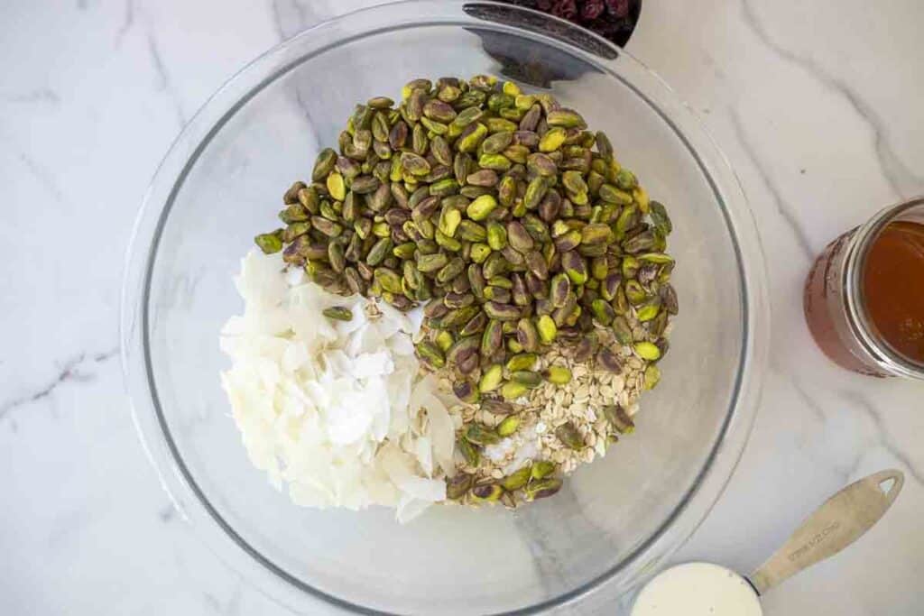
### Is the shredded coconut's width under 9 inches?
Yes

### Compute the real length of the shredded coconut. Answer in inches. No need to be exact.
6 inches

